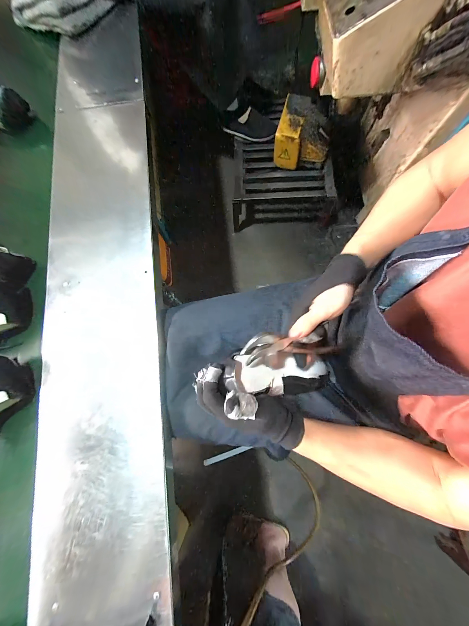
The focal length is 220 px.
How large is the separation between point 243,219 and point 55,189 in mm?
881

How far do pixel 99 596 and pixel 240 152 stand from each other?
4.647 feet

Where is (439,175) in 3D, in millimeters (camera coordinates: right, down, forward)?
(283, -189, 310)

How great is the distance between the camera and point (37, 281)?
1.666 ft

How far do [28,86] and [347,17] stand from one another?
1.555m

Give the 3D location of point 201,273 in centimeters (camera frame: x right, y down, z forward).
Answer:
(-17.5, -21.3, 121.0)

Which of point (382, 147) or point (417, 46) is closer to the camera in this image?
point (417, 46)

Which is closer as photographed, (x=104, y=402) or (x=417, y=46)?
(x=104, y=402)

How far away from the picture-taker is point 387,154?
926 millimetres

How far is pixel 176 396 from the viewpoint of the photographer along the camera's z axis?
0.426 meters

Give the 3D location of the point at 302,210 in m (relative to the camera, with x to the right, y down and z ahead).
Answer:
(0.373, -0.561, 1.231)

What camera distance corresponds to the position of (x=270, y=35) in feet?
2.928

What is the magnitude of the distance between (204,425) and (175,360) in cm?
12.9

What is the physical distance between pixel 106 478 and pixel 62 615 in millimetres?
197

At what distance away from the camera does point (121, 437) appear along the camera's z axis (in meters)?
0.393

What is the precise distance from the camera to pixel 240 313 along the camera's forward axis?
1.451 ft

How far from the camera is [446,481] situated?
0.261m

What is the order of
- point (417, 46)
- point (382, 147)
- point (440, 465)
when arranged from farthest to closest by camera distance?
point (382, 147), point (417, 46), point (440, 465)

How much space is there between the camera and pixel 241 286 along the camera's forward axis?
126.6 centimetres

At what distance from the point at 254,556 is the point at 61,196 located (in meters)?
1.267

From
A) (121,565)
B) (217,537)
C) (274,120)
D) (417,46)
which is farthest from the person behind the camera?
(274,120)

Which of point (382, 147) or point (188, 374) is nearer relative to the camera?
point (188, 374)

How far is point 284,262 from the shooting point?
1.260 metres
